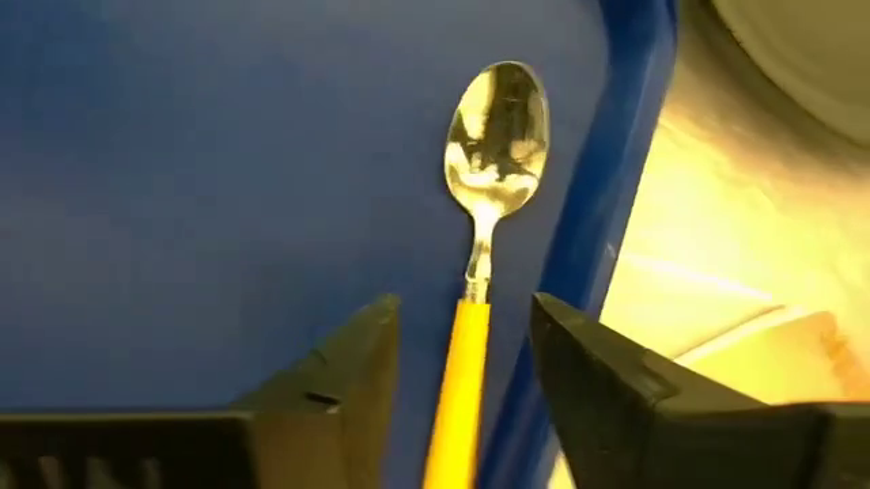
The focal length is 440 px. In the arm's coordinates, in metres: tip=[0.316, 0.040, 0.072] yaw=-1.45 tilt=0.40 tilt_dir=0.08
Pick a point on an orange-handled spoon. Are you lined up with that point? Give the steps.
Orange-handled spoon: at (479, 232)
Going straight down, the gripper lands at: (450, 290)
Error right in the picture: about 0.012 m
Error up in the picture: about 0.027 m
Picture right, in the arm's axes = (cos(yaw), sin(yaw)) = (cos(-1.45), sin(-1.45)) = (0.121, -0.993)
Picture up, in the arm's axes = (-sin(yaw), cos(yaw)) = (0.993, 0.121)
Move = error right * picture right + error up * picture up = 0.012 * (0.121, -0.993) + 0.027 * (0.993, 0.121) = (0.028, -0.009) m
Target = tip + move = (0.316, 0.040) + (0.028, -0.009) = (0.344, 0.031) m
Distance to move = sqrt(0.028^2 + (-0.009)^2) = 0.029 m
Lined up (within 0.02 m)? 0.029 >= 0.02, so no
